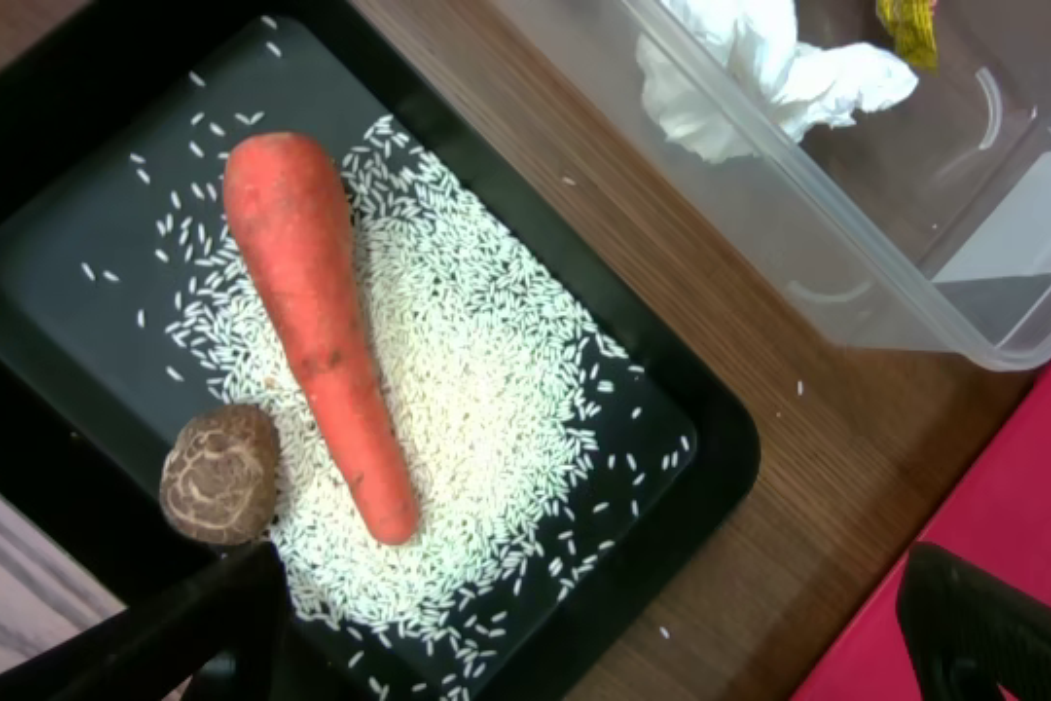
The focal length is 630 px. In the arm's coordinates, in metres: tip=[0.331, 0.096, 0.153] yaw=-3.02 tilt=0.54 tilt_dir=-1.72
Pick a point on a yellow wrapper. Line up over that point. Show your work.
Yellow wrapper: pixel (906, 32)
Spot straight below the gripper: (530, 460)
Offset right in the picture ≈ 0.149 m
Offset up in the picture ≈ 0.177 m
Picture right, in the arm's axes = (cos(yaw), sin(yaw)) = (cos(-3.02), sin(-3.02)) = (-0.993, -0.121)
Picture up, in the arm's axes = (-sin(yaw), cos(yaw)) = (0.121, -0.993)
Move = offset right × picture right + offset up × picture up = 0.149 × (-0.993, -0.121) + 0.177 × (0.121, -0.993) = (-0.127, -0.194) m
Target = tip + move = (0.331, 0.096) + (-0.127, -0.194) = (0.204, -0.098) m
Length of the move = √((-0.127)² + (-0.194)²) = 0.232 m
Lined up before moving (within 0.02 m)? 0.232 ≥ 0.02, so no
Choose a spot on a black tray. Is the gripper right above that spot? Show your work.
Black tray: pixel (102, 76)
Spot straight below the gripper: (530, 460)
Offset right in the picture ≈ -0.155 m
Offset up in the picture ≈ 0.137 m
Picture right, in the arm's axes = (cos(yaw), sin(yaw)) = (cos(-3.02), sin(-3.02)) = (-0.993, -0.121)
Picture up, in the arm's axes = (-sin(yaw), cos(yaw)) = (0.121, -0.993)
Move = offset right × picture right + offset up × picture up = -0.155 × (-0.993, -0.121) + 0.137 × (0.121, -0.993) = (0.170, -0.117) m
Target = tip + move = (0.331, 0.096) + (0.170, -0.117) = (0.501, -0.021) m
Length of the move = √(0.170² + (-0.117)²) = 0.206 m
Lined up (within 0.02 m)? 0.206 ≥ 0.02, so no
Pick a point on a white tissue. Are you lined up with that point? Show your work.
White tissue: pixel (812, 84)
Spot straight below the gripper: (530, 460)
Offset right in the picture ≈ 0.101 m
Offset up in the picture ≈ 0.145 m
Picture right, in the arm's axes = (cos(yaw), sin(yaw)) = (cos(-3.02), sin(-3.02)) = (-0.993, -0.121)
Picture up, in the arm's axes = (-sin(yaw), cos(yaw)) = (0.121, -0.993)
Move = offset right × picture right + offset up × picture up = 0.101 × (-0.993, -0.121) + 0.145 × (0.121, -0.993) = (-0.083, -0.156) m
Target = tip + move = (0.331, 0.096) + (-0.083, -0.156) = (0.248, -0.060) m
Length of the move = √((-0.083)² + (-0.156)²) = 0.177 m
Lined up (within 0.02 m)? 0.177 ≥ 0.02, so no
